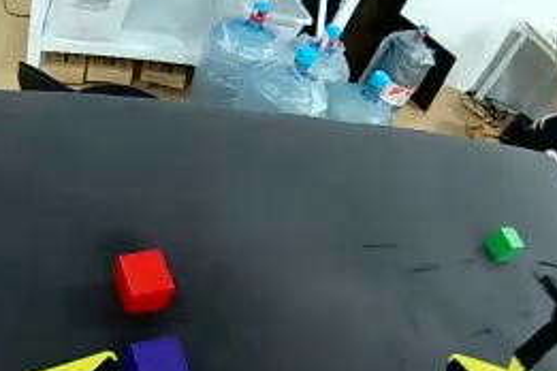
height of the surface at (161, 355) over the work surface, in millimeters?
roughly 29 mm
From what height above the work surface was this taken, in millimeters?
roughly 276 mm
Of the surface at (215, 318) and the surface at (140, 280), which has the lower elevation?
the surface at (215, 318)
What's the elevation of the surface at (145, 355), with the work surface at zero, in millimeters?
roughly 28 mm
